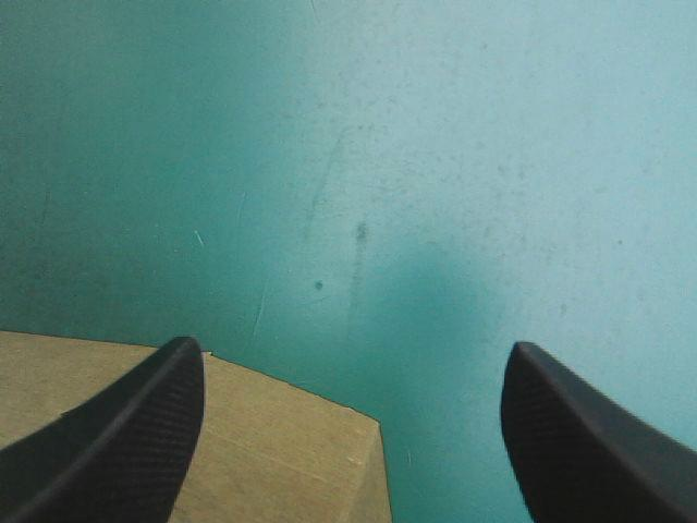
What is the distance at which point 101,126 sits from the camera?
0.33 meters

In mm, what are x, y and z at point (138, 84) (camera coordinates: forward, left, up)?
(325, 125, 91)

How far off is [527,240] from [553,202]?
0.080ft

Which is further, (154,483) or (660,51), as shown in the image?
(660,51)

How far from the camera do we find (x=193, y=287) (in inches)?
12.38

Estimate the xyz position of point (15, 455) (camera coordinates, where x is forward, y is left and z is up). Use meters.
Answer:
(0.074, 0.045, -0.030)

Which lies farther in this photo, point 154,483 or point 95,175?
point 95,175

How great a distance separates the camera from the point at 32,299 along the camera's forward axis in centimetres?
32.9

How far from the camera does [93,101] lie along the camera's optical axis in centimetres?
32.9

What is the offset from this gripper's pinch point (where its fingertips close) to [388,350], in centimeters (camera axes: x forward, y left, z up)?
(17.4, -2.1, -3.1)

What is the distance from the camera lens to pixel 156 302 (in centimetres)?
31.7

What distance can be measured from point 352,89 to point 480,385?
17.7cm

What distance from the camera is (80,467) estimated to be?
0.07m

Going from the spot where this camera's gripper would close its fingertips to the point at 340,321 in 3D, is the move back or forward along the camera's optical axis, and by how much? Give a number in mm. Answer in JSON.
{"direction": "forward", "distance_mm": 178}

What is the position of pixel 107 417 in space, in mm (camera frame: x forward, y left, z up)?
(84, 37, -28)

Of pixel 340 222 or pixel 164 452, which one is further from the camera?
pixel 340 222

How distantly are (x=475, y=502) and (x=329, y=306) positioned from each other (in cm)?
12.8

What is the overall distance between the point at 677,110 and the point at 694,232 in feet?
0.21

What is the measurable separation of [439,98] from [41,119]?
241 millimetres

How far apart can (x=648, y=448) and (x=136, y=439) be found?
7.9cm

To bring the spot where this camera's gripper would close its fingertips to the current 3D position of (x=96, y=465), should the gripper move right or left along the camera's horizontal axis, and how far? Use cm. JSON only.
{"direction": "left", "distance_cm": 3.6}

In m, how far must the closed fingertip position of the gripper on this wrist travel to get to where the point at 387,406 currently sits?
0.18

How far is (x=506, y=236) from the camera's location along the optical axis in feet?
0.95

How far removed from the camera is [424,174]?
29.7 cm

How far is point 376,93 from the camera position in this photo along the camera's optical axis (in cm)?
30.3
